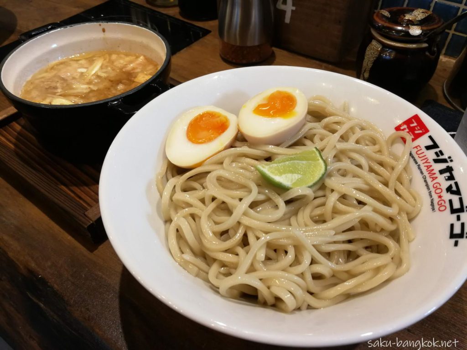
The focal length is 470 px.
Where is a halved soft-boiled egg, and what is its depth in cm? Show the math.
Pixel: (199, 136)
Endpoints: (167, 156), (235, 115)
Span in pixels = √((235 − 167)² + (156 − 115)²) = 79 px
Actual span ≈ 5.9 cm
Depth = focal length × actual span ÷ span in pixels = 470 × 5.9 ÷ 79 = 35.1 cm
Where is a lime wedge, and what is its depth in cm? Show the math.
Pixel: (295, 169)
Endpoints: (259, 173), (326, 166)
Span in pixels = √((326 − 259)² + (173 − 166)²) = 67 px
Actual span ≈ 4.5 cm
Depth = focal length × actual span ÷ span in pixels = 470 × 4.5 ÷ 67 = 31.6 cm
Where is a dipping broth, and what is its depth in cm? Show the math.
Pixel: (88, 78)
Endpoints: (22, 91), (157, 64)
Span in pixels = √((157 − 22)² + (91 − 64)²) = 138 px
Actual span ≈ 12.8 cm
Depth = focal length × actual span ÷ span in pixels = 470 × 12.8 ÷ 138 = 43.6 cm
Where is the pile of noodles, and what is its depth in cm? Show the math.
Pixel: (295, 219)
Endpoints: (168, 236), (418, 197)
Span in pixels = √((418 − 168)² + (236 − 197)²) = 253 px
Actual span ≈ 17.0 cm
Depth = focal length × actual span ÷ span in pixels = 470 × 17.0 ÷ 253 = 31.6 cm
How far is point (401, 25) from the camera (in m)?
0.431
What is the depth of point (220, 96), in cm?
37.9
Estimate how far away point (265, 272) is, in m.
0.290
